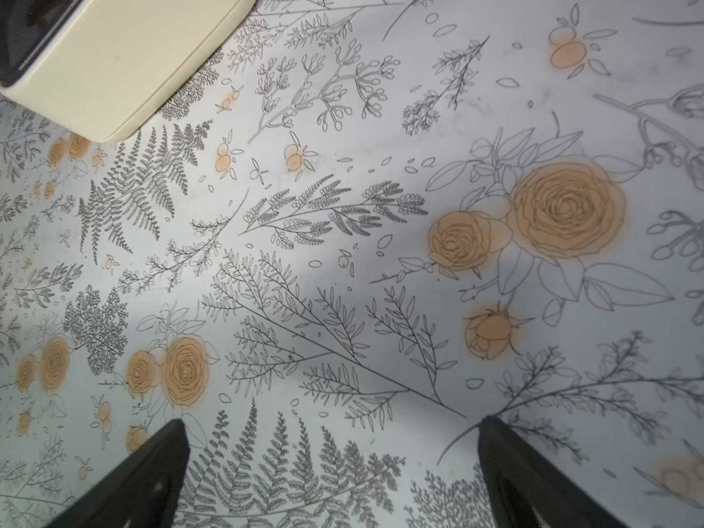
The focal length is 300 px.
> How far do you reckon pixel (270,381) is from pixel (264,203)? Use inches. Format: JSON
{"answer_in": 3.9}
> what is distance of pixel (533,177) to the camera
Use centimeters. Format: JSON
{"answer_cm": 13.6}
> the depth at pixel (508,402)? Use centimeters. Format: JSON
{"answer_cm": 12.4}
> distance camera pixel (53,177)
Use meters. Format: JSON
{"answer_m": 0.280}
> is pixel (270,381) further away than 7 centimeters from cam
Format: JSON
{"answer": true}
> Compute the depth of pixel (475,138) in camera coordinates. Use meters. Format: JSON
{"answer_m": 0.147}
